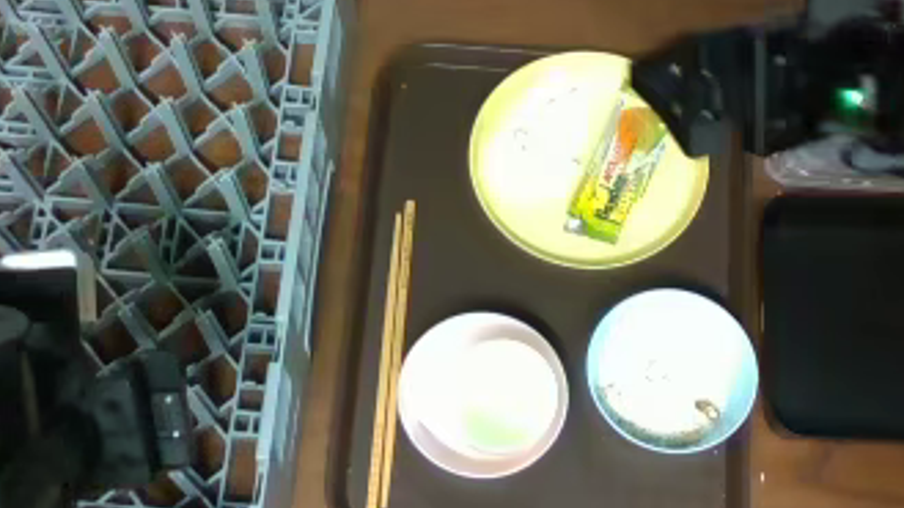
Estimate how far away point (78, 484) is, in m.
0.615
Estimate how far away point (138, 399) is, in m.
0.639
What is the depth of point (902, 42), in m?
0.584
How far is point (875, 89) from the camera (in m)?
0.587
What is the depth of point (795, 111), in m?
0.634
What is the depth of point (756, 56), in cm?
61.2
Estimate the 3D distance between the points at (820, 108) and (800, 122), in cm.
2.1
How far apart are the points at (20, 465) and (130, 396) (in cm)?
7.6
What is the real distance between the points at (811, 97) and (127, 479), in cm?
39.9
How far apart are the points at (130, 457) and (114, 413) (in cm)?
2.6
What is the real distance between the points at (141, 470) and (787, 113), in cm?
37.8
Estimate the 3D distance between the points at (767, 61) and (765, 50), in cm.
0.6
